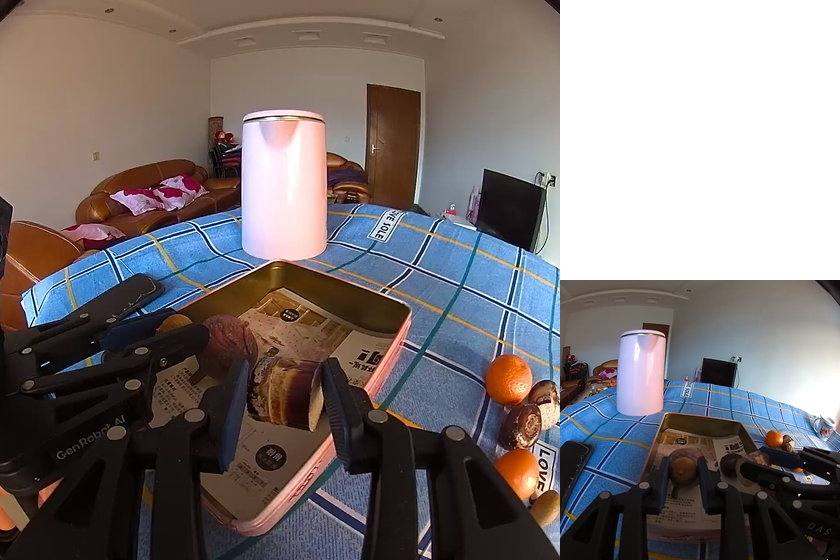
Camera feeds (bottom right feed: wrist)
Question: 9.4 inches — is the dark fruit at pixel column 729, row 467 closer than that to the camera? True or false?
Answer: true

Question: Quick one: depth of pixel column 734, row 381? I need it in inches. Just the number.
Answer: 71.8

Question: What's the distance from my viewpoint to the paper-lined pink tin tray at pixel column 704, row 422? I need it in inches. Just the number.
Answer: 10.0

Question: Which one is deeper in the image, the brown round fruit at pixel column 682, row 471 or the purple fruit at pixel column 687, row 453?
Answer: purple fruit

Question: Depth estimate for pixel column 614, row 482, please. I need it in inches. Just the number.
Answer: 5.0

